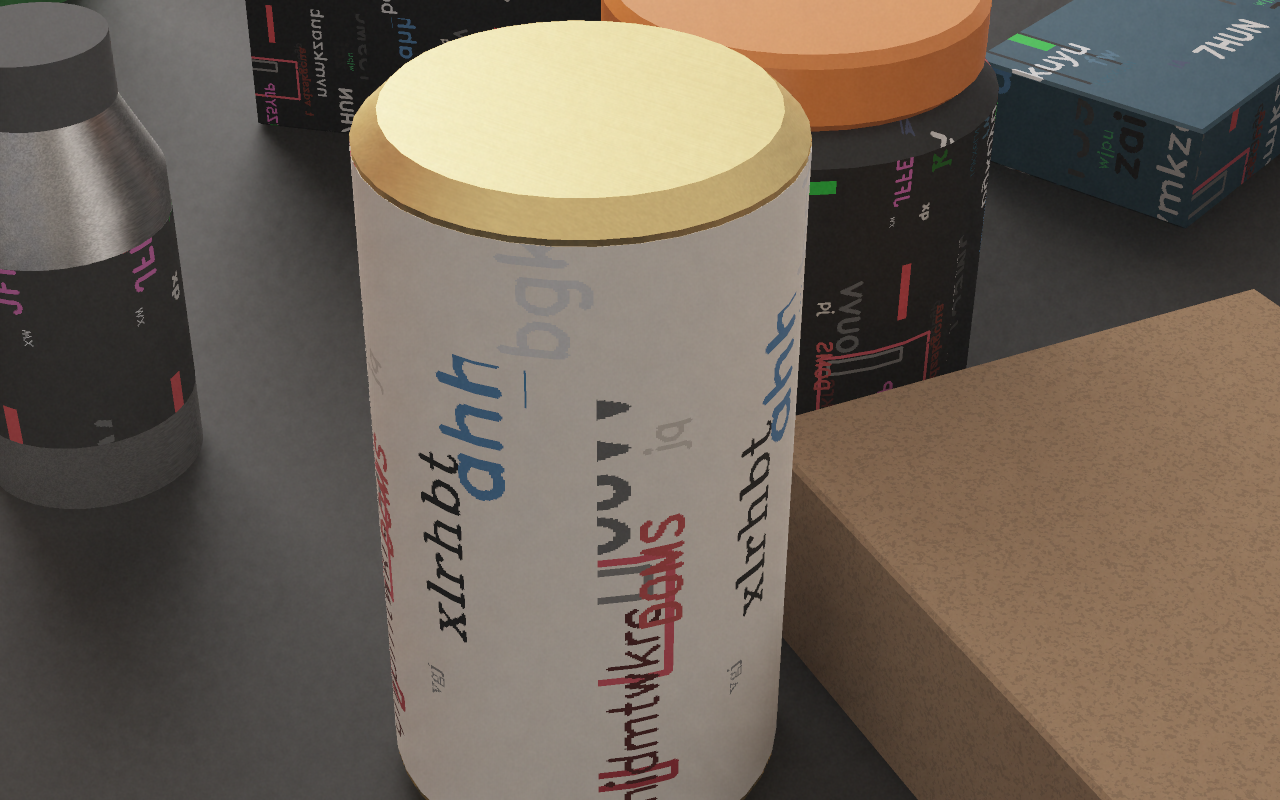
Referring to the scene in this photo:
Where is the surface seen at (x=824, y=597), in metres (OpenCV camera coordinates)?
(0.033, 0.035, 0.355)

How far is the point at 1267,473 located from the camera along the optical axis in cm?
35.3

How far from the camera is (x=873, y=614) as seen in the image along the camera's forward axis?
0.339 metres

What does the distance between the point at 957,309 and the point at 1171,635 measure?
0.331 ft

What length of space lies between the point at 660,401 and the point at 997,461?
0.099 meters

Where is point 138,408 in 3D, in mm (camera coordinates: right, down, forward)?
(-100, 2, 401)

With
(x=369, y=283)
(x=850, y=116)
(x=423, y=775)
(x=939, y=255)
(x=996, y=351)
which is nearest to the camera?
(x=369, y=283)

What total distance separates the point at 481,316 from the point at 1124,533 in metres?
0.128

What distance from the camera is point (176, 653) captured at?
37.2 centimetres

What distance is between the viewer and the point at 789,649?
0.374 m

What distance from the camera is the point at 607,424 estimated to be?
27.8 cm

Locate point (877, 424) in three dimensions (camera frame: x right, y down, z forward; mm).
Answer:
(43, 4, 365)

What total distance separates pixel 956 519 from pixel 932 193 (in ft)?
0.220

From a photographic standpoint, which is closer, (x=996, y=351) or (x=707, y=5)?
(x=707, y=5)

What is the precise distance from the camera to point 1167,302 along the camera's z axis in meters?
0.479

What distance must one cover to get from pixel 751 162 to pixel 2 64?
16.1 centimetres

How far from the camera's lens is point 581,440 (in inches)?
10.98

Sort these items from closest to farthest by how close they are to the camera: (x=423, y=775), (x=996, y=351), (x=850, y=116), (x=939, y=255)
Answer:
(x=423, y=775), (x=850, y=116), (x=939, y=255), (x=996, y=351)

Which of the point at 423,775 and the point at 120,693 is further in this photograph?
the point at 120,693

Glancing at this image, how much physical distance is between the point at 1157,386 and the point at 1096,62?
174mm

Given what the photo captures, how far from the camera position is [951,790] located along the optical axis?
329mm

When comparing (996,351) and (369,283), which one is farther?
(996,351)

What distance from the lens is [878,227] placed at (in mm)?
371
